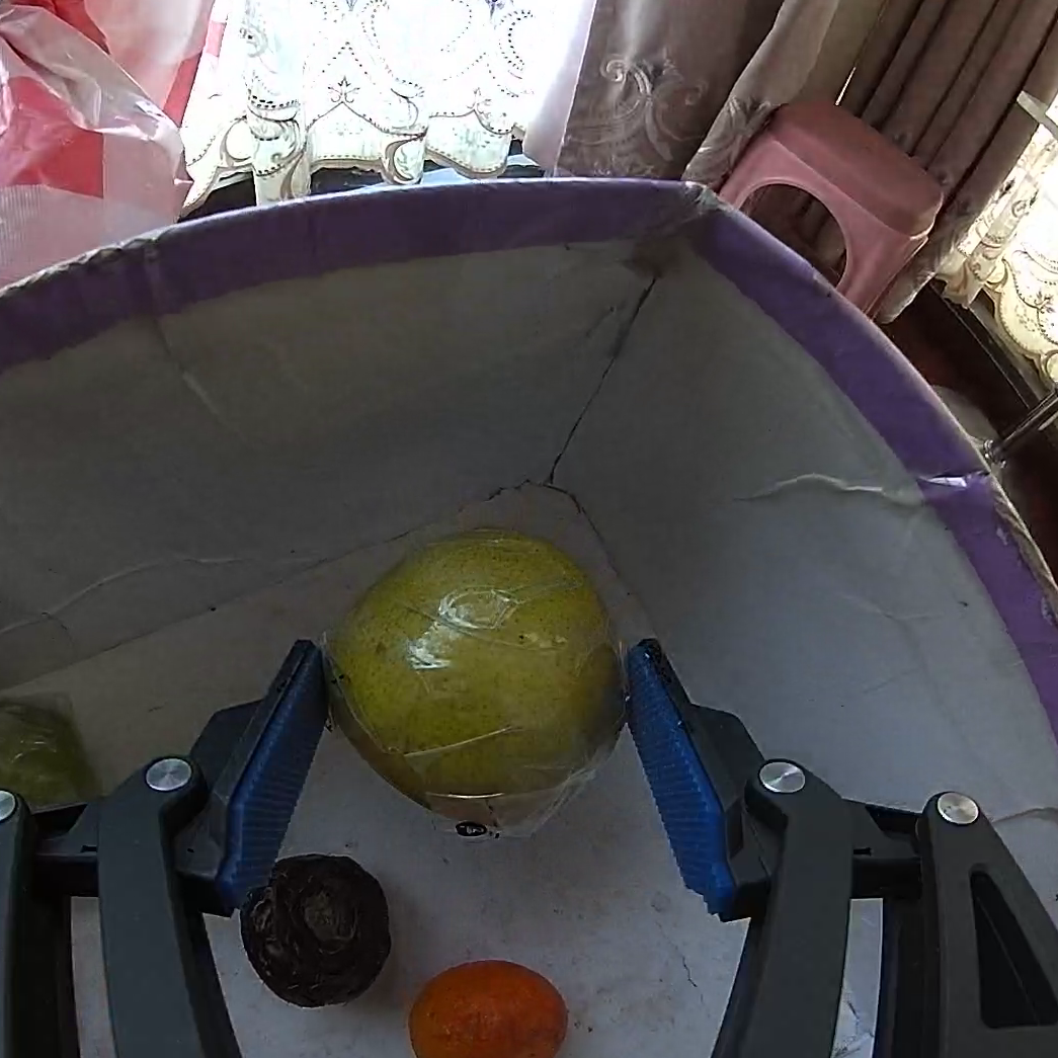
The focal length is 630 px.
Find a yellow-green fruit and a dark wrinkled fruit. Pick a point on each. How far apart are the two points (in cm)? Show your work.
Yellow-green fruit: at (475, 670), depth: about 10.0 cm
Dark wrinkled fruit: at (318, 926), depth: about 11.6 cm
Offset in the image plane: about 8.0 cm
Depth offset = 11.6 - 10.0 = 1.6 cm
Total distance = sqrt(offset in the image plane^2 + depth offset^2) = sqrt(8.0^2 + 1.6^2) = 8.2 cm
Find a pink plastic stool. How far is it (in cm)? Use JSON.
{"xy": [880, 199], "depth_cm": 63.2}
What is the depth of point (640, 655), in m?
0.114
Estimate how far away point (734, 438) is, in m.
0.129
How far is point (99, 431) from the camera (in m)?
0.099
